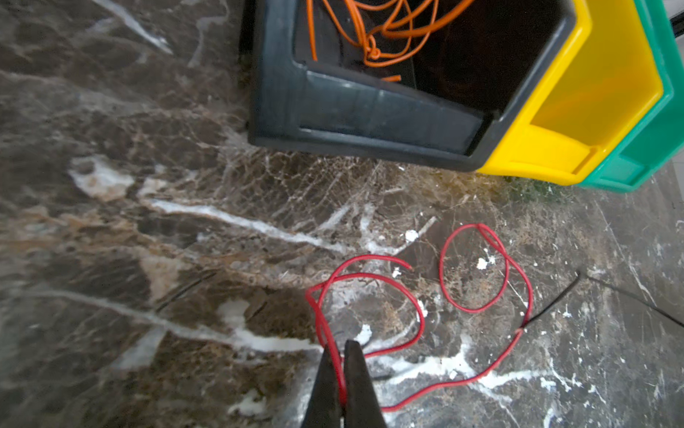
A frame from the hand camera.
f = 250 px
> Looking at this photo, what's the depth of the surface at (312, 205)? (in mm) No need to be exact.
~119 mm
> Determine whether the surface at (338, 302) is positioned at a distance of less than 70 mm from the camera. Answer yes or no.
no
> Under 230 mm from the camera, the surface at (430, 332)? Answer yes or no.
yes
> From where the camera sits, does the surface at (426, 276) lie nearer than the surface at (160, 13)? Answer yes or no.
no
